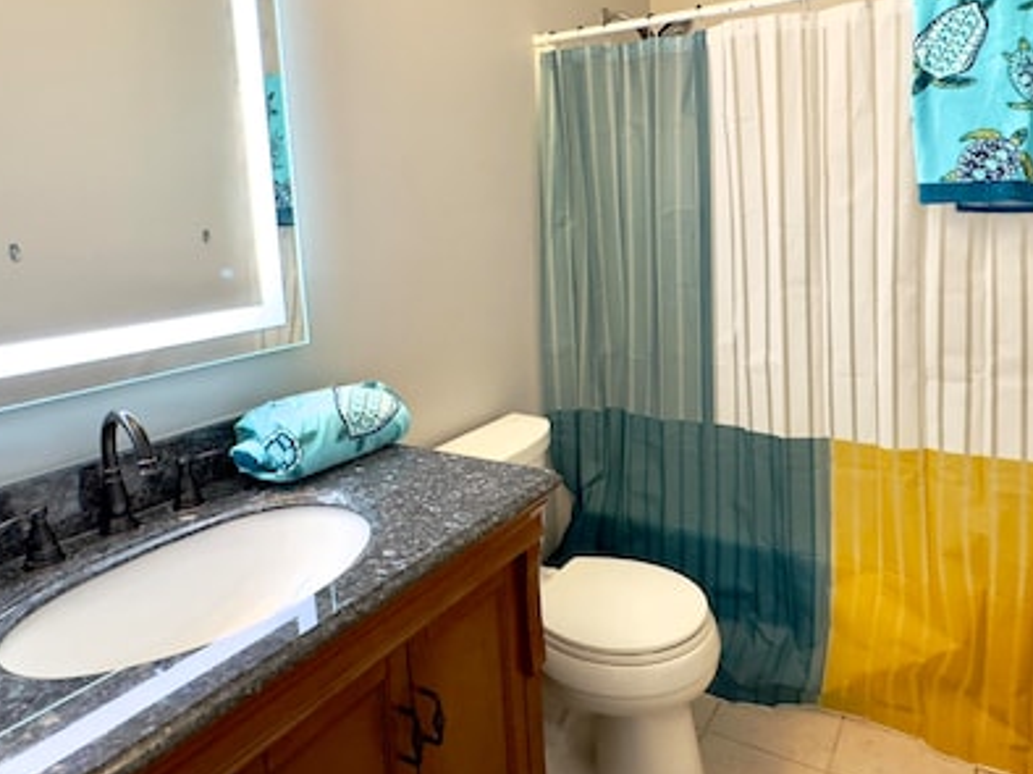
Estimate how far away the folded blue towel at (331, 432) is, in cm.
129.6
